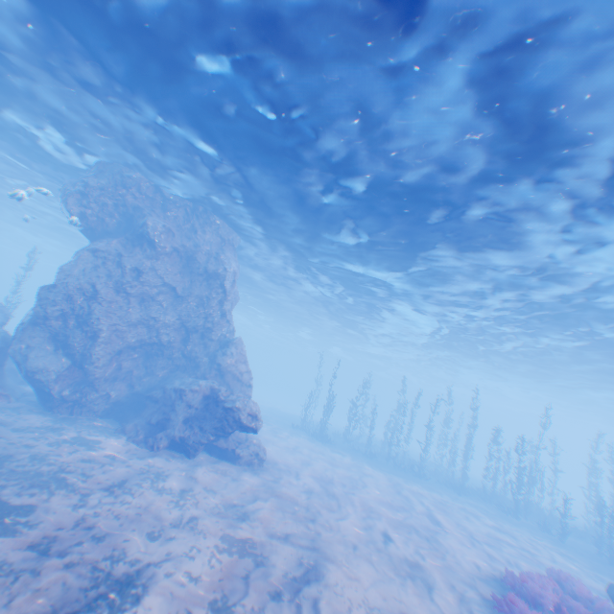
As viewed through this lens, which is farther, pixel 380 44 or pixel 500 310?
pixel 500 310

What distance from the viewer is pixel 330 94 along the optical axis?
9.23m

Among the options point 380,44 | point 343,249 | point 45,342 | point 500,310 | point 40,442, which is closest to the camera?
point 380,44

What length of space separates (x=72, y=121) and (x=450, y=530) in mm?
26413

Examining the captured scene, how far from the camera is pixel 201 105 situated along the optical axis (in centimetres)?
1116

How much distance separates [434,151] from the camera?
10.0 meters

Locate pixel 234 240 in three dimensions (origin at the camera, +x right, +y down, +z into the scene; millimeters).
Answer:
(-4958, -4564, 21016)

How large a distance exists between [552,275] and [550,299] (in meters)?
3.03

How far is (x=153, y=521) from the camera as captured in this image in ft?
25.9

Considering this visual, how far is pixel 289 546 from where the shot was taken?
344 inches

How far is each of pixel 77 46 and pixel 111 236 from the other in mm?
8953

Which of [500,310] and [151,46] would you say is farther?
[500,310]

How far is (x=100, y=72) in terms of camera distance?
1114 cm

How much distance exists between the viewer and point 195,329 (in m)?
17.5

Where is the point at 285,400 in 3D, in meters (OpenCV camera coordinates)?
(-4.39, 19.03, 62.47)

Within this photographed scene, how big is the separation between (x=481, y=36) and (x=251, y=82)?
6355 millimetres

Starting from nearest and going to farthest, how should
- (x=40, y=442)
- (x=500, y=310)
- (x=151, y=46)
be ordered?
(x=151, y=46) → (x=40, y=442) → (x=500, y=310)

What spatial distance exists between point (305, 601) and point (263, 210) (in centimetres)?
1598

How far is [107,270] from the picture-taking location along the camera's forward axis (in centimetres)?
1546

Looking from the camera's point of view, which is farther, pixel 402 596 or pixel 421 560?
pixel 421 560

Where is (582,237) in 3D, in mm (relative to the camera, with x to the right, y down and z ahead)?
(10536, -2657, 11727)

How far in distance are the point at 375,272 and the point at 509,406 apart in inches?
2511

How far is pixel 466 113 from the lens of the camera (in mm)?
8539
